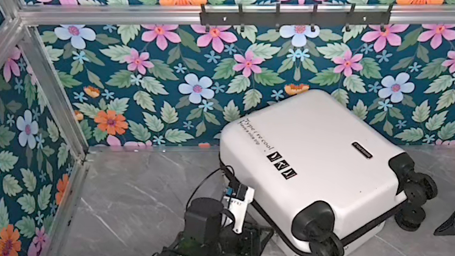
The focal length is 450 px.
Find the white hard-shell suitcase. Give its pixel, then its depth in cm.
(313, 168), 90.1 cm
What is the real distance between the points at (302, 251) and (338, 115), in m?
0.333
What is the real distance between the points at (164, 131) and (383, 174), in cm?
62.0
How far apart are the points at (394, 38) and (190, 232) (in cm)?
64.7
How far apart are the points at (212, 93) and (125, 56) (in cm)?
22.2
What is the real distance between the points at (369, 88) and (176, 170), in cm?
53.9
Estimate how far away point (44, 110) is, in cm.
109.4
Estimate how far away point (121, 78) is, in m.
1.093
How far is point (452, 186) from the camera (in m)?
1.143
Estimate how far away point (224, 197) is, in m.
0.821
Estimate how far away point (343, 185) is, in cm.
89.0
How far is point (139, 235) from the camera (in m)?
1.052
